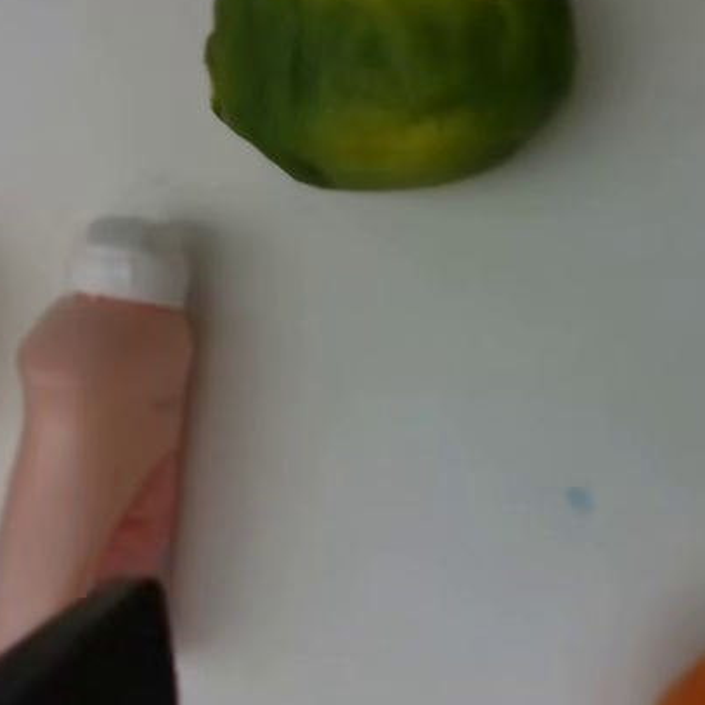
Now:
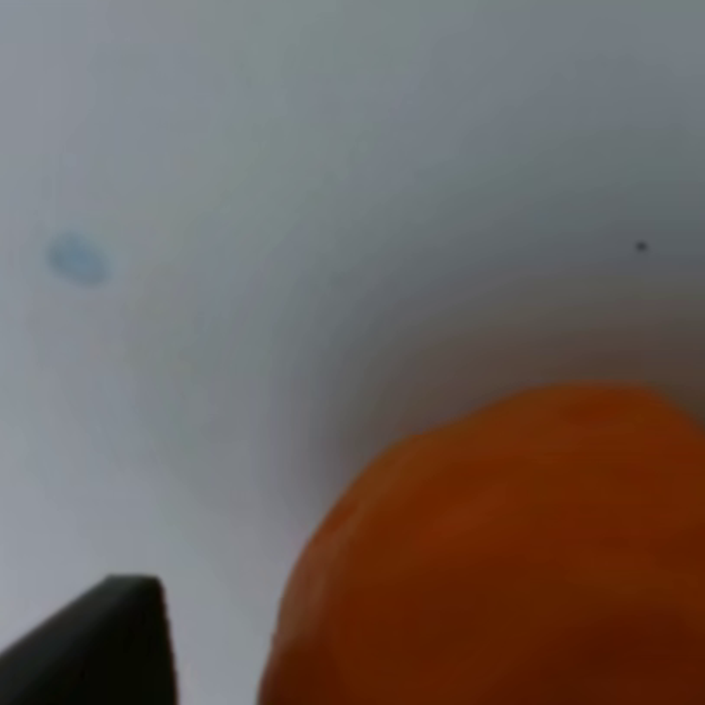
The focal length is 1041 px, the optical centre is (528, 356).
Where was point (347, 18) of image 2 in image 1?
out of view
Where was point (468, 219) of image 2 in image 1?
out of view
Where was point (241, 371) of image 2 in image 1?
[625, 561]
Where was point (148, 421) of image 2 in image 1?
[569, 570]
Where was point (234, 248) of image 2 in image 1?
[646, 501]
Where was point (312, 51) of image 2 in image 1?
out of view
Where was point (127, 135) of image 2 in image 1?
[619, 435]
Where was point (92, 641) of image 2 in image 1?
on the gripper
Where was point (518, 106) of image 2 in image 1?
out of view
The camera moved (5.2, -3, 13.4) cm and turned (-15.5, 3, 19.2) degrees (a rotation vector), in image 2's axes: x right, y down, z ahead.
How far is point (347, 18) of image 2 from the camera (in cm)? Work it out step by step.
Match in image 1: out of view, so can't triangulate
Depth by eye ≈ 12.3 cm
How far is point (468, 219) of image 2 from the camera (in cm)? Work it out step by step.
Match in image 1: out of view, so can't triangulate
Depth by eye ≈ 12.9 cm
